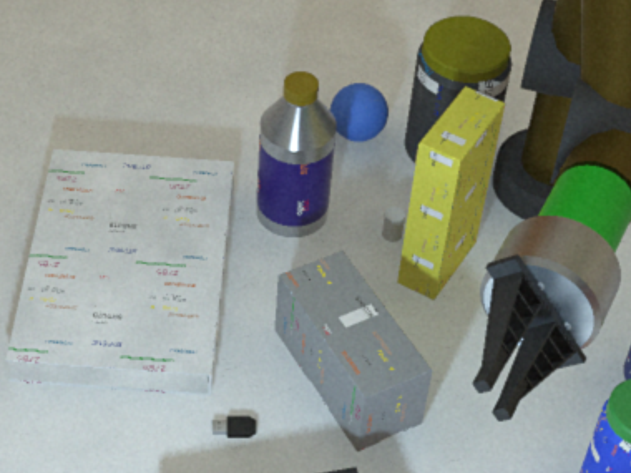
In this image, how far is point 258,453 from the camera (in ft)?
3.92

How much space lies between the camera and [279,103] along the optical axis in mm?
1275

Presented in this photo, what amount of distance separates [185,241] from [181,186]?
6.7 centimetres

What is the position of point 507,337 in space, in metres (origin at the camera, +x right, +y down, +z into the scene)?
(0.120, 0.063, 0.933)

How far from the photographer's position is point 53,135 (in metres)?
1.43

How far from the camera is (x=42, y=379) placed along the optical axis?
48.27 inches

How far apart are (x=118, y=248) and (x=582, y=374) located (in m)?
0.41

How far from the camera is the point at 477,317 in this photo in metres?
1.30

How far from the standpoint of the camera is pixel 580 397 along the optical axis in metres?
1.25

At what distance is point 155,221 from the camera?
1.32m

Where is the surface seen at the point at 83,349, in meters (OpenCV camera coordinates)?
(-0.192, 0.093, 1.218)

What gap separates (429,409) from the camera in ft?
4.05

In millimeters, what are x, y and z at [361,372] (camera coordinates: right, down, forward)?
(36, 107, 1164)

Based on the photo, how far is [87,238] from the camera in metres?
1.30
